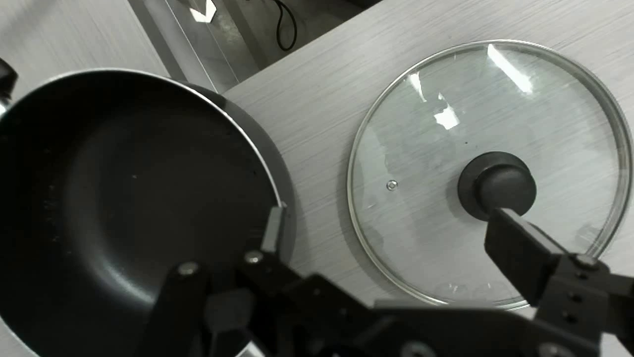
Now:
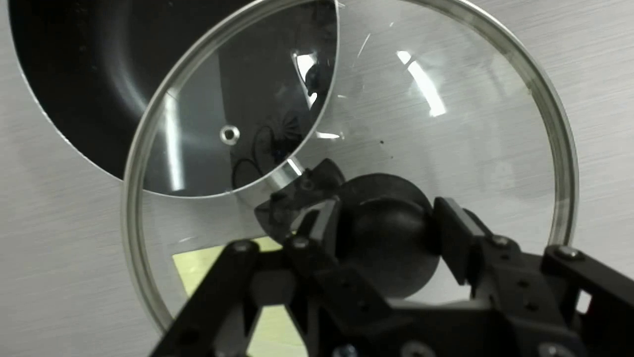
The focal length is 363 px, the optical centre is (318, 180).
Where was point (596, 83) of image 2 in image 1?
[573, 167]
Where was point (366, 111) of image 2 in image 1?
[339, 236]
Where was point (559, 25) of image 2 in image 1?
[515, 119]
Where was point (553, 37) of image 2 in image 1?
[512, 131]
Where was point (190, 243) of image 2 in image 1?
out of view
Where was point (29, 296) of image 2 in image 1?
out of view
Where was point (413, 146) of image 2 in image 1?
[397, 262]
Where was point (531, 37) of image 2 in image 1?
[489, 136]
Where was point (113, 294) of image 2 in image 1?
out of view
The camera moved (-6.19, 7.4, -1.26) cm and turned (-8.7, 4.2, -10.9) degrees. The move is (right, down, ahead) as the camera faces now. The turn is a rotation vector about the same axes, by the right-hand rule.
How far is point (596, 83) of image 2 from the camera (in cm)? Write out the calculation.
Same point in image 1: (573, 167)
Lens distortion: small
Corrected for the turn = (573, 167) rotated by (8.7, -4.2, 10.9) degrees = (540, 158)
Disparity in y = 158 - 83 = 75 px
Pixels from centre = 158 - 180 = -22 px
Depth = (focal length * move down - pixels from centre * move ahead) / disparity = (363 * 7.4 - (-22) * (-1.26)) / 75 = (2686.2 - 27.72) / 75 = 2658.48 / 75 = 35.4 cm
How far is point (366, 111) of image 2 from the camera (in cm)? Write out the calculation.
Same point in image 1: (339, 236)
Lens distortion: small
Corrected for the turn = (339, 236) rotated by (8.7, -4.2, 10.9) degrees = (307, 181)
Disparity in y = 181 - 111 = 70 px
Pixels from centre = 181 - 180 = 1 px
Depth = (focal length * move down - pixels from centre * move ahead) / disparity = (363 * 7.4 - 1 * (-1.26)) / 70 = (2686.2 - (-1.26)) / 70 = 2687.46 / 70 = 38.4 cm
